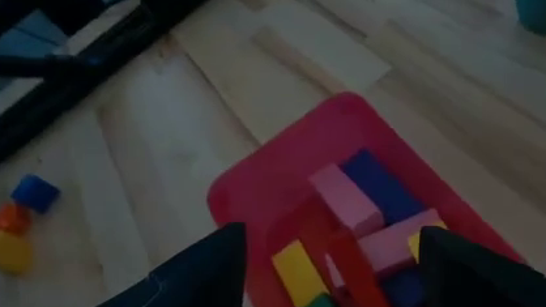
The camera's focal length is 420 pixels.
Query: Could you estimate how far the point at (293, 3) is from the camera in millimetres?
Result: 497
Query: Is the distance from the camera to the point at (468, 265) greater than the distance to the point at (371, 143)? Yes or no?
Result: no
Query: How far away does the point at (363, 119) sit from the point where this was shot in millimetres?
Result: 294
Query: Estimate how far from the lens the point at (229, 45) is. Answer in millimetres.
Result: 505
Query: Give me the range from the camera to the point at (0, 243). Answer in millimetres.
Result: 426
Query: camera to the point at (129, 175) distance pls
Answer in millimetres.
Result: 451
